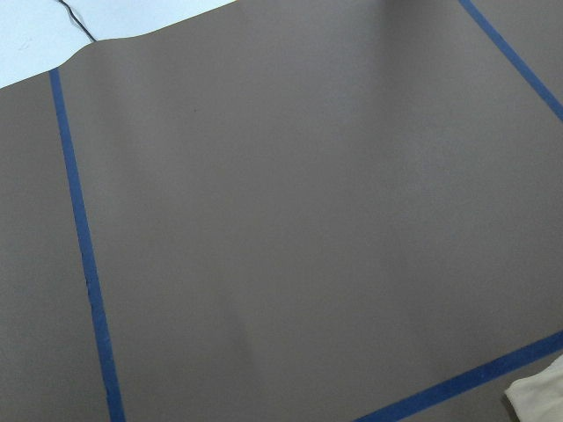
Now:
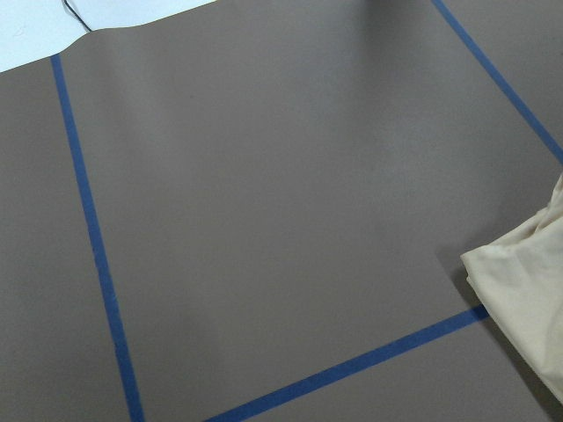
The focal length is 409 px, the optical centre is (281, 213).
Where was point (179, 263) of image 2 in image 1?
[179, 296]
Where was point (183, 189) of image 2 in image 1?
[184, 213]
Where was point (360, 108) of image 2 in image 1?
[378, 119]
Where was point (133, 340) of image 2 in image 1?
[128, 385]
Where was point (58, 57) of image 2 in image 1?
[57, 71]
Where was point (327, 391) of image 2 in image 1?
out of view
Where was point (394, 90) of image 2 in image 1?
[416, 97]
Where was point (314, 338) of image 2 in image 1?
[330, 384]
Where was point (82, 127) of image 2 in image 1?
[78, 146]
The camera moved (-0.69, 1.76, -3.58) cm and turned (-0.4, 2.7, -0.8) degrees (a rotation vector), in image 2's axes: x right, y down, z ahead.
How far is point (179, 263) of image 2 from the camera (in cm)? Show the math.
Match in image 1: (179, 296)
Lens distortion: small
With the camera's turn undone = (179, 296) rotated by (0.4, -2.7, 0.8) degrees = (157, 293)
Disparity in y = 293 - 263 = 30 px
Pixels from centre = 293 - 213 = 80 px
Depth = (focal length · move down - pixels from centre · move ahead) / disparity = (409 · 1.76 - 80 · (-3.58)) / 30 = (719.84 - (-286.4)) / 30 = 1006.24 / 30 = 33.5 cm
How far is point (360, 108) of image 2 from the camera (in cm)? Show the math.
Match in image 1: (378, 119)
Lens distortion: small
With the camera's turn undone = (378, 119) rotated by (0.4, -2.7, 0.8) degrees = (359, 118)
Disparity in y = 118 - 108 = 10 px
Pixels from centre = 118 - 213 = -95 px
Depth = (focal length · move down - pixels from centre · move ahead) / disparity = (409 · 1.76 - (-95) · (-3.58)) / 10 = (719.84 - 340.1) / 10 = 379.74 / 10 = 38.0 cm
